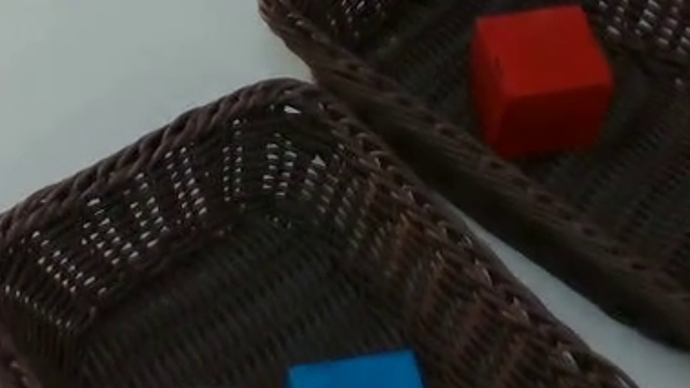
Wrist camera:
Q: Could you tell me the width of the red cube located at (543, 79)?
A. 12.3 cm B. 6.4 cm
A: B.
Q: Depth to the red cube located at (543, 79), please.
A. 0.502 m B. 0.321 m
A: A.
